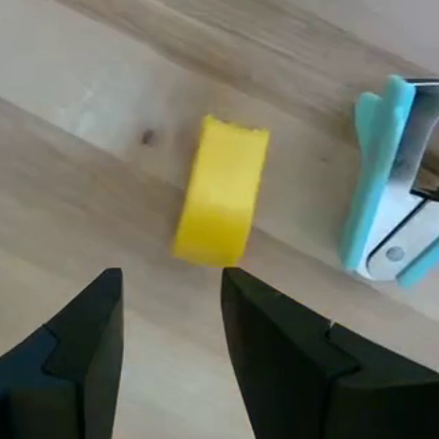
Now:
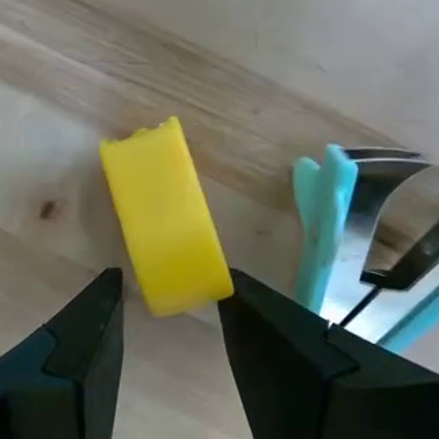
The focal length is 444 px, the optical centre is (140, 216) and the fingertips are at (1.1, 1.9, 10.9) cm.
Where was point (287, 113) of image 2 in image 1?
[354, 56]
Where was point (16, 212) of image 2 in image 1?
[123, 138]
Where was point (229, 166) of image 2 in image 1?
[300, 101]
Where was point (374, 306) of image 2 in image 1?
[421, 216]
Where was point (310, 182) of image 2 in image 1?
[370, 114]
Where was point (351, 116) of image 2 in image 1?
[409, 60]
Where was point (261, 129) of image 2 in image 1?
[330, 70]
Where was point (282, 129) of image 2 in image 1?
[348, 70]
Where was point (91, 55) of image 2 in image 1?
[193, 7]
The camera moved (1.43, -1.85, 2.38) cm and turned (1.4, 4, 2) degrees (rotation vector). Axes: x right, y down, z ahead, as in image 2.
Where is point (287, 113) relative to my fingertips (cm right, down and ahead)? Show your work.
Same point in image 1: (354, 56)
Lens distortion: small
With the camera's turn undone = (354, 56) rotated by (-1.4, -4, -2) degrees = (310, 66)
Parallax in y = 66 - 113 = -47 px
Pixels from centre = 66 - 216 = -150 px
Depth = (focal length * move down - pixels from centre * move ahead) / parallax = (444 * (-1.85) - (-150) * 2.38) / (-47) = (-821.4 - (-357)) / (-47) = -464.4 / (-47) = 9.9 cm
Right of the camera = (x - centre x) * depth / focal length = (287 - 140) * 9.9 / 444 = 3.3 cm
Down from the camera = (y - centre y) * depth / focal length = (113 - 216) * 9.9 / 444 = -2.3 cm
Offset = (right, down, depth) - fingertips = (3.3, -2.3, 9.9) - (1.1, 1.9, 10.9) = (2.2, -4.2, -1.0) cm
Would the fingertips close on that exact spot? no
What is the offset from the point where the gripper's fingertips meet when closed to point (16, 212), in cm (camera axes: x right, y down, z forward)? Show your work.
Same point in image 1: (123, 138)
Lens distortion: small
With the camera's turn undone = (123, 138) rotated by (-1.4, -4, -2) degrees = (89, 150)
Parallax in x = 89 - 16 = 73 px
Pixels from centre = 89 - 140 = -51 px
Depth = (focal length * move right - pixels from centre * move ahead) / parallax = (444 * 1.43 - (-51) * 2.38) / 73 = (634.92 - (-121.38)) / 73 = 756.3 / 73 = 10.4 cm
Right of the camera = (x - centre x) * depth / focal length = (16 - 140) * 10.4 / 444 = -2.9 cm
Down from the camera = (y - centre y) * depth / focal length = (212 - 216) * 10.4 / 444 = -0.1 cm
Offset = (right, down, depth) - fingertips = (-2.9, -0.1, 10.4) - (1.1, 1.9, 10.9) = (-4.0, -2.0, -0.5) cm
Would the fingertips close on that exact spot? no
